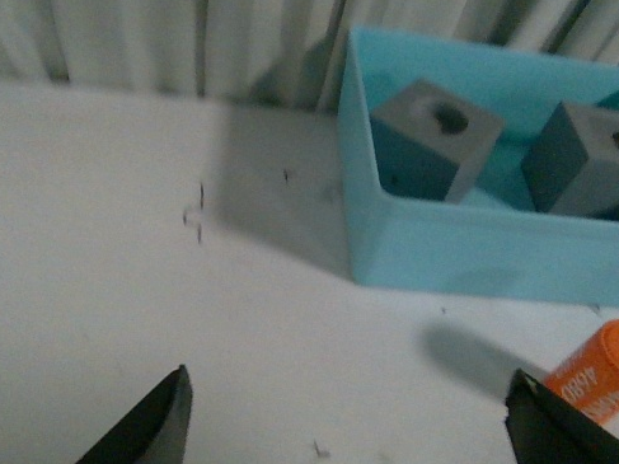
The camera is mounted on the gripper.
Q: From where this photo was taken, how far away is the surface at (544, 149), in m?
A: 0.496 m
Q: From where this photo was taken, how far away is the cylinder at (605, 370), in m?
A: 0.297 m
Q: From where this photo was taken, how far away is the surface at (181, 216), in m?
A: 0.417 m
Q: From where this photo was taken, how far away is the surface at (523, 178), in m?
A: 0.536 m
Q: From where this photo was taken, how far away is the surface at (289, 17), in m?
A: 0.477 m
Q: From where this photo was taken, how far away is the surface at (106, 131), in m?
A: 0.463 m
